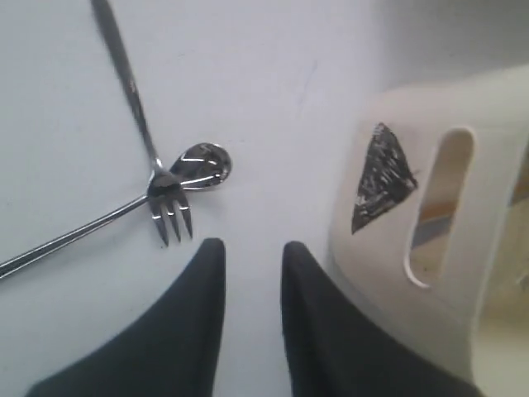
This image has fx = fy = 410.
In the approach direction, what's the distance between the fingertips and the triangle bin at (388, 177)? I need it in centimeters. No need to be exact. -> Approximately 13cm.
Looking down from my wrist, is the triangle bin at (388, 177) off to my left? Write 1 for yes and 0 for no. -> 0
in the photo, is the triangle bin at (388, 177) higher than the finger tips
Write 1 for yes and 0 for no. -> 1.
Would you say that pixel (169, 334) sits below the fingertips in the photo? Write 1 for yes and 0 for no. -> 1.
